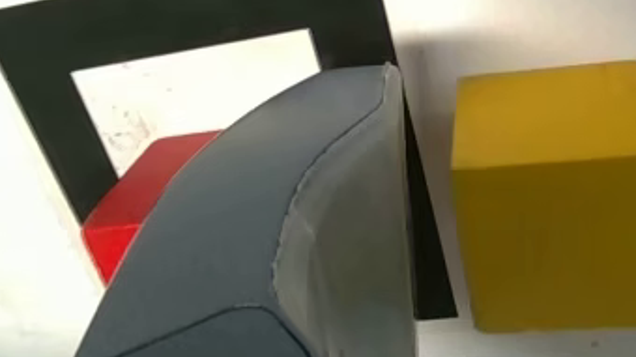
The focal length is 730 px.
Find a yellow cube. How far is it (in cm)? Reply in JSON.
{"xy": [565, 193], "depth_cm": 12.6}
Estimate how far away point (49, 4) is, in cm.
16.9
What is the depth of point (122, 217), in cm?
15.1
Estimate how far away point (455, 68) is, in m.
0.165
